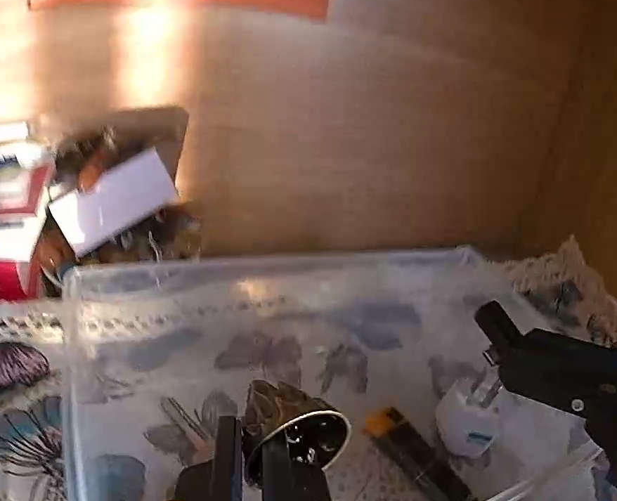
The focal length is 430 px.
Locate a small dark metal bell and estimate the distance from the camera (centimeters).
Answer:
[299,429], 11.8 centimeters

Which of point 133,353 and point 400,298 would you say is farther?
point 400,298

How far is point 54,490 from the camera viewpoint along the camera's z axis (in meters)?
0.149

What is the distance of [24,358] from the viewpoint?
0.641 feet

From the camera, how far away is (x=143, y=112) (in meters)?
0.280

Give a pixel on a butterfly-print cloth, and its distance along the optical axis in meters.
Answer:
[8,450], 0.154 meters

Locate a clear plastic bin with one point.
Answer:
[85, 373]

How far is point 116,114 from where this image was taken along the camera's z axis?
27.2cm

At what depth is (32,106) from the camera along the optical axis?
0.788 feet

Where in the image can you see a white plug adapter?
(468,419)

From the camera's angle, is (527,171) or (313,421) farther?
(527,171)

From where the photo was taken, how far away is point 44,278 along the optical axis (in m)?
0.224

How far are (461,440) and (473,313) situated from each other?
15.8cm

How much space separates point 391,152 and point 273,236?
0.132 m

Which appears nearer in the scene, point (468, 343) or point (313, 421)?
point (313, 421)

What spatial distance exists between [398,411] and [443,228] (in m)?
0.276

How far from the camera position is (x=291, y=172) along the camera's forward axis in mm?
355

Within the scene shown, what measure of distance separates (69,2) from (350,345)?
11.84 inches

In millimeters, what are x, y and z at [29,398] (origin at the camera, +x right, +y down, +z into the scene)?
(-146, 74, 183)

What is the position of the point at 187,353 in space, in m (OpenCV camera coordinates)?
(-0.073, 0.062, 0.249)

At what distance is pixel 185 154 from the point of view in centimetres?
31.0
